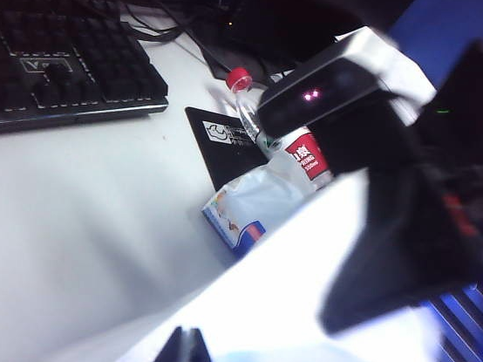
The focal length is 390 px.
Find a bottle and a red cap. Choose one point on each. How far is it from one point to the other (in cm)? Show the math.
Bottle: at (300, 145), depth: about 45.8 cm
Red cap: at (240, 75), depth: about 50.5 cm
Difference in the image plane: about 11.5 cm
Depth difference = 50.5 - 45.8 = 4.7 cm
Straight-line distance = sqrt(difference in the image plane^2 + depth difference^2) = sqrt(11.5^2 + 4.7^2) = 12.4 cm
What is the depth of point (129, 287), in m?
0.294
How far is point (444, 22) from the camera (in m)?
0.674
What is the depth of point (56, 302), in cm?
26.1
